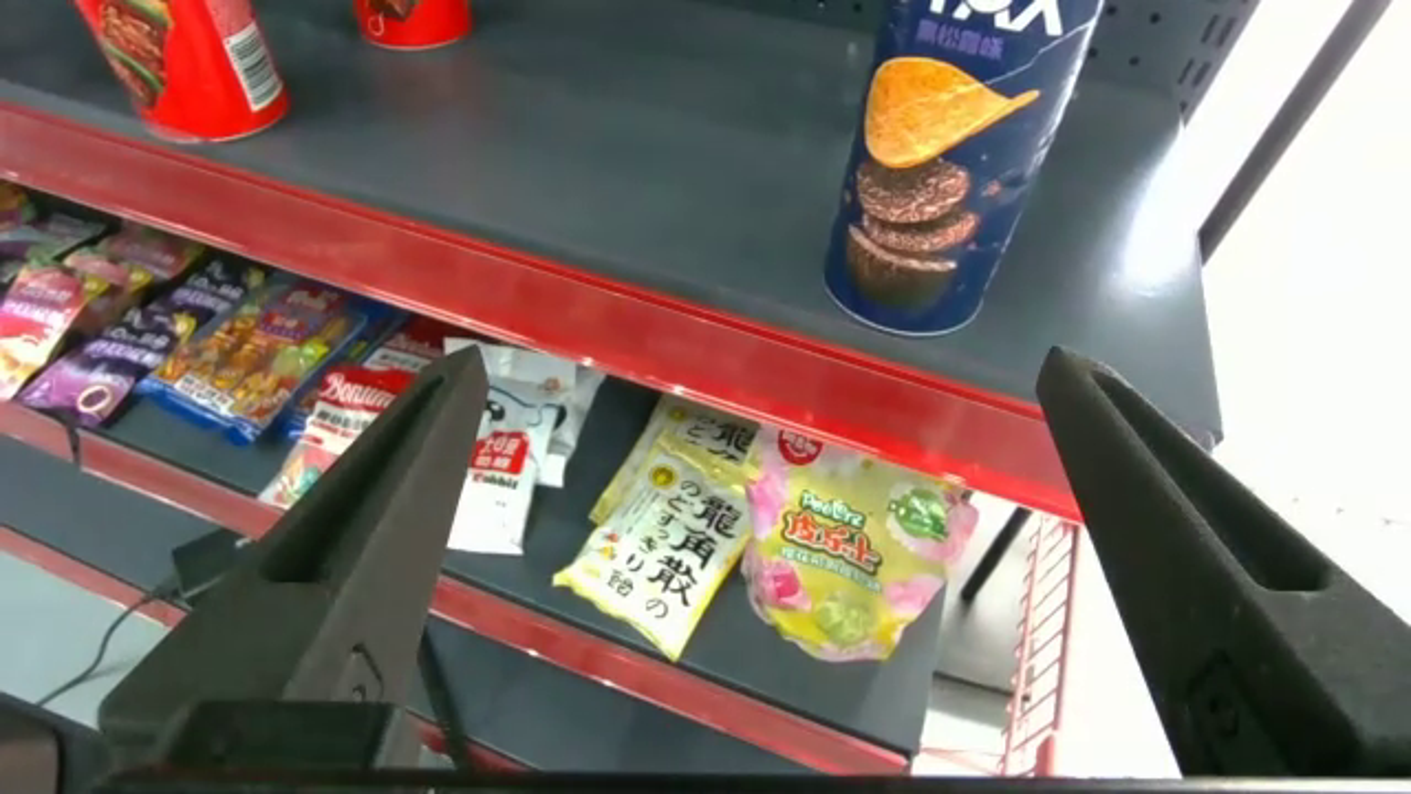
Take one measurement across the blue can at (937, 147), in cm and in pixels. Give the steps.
Real size ≈ 5.7 cm
Endpoints: (863, 123), (1032, 179)
Apparent size = sqrt((1032 - 863)^2 + (179 - 123)^2) = 178 px
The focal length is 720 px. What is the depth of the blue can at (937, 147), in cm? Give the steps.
Distance = focal length * real size / apparent size = 720 * 5.7 / 178 = 23.1 cm
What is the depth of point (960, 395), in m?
0.272
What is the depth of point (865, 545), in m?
0.530
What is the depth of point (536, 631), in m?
0.649
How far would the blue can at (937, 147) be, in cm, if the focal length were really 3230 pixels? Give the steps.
Distance = focal length * real size / apparent size = 3230 * 5.7 / 178 = 103.4 cm
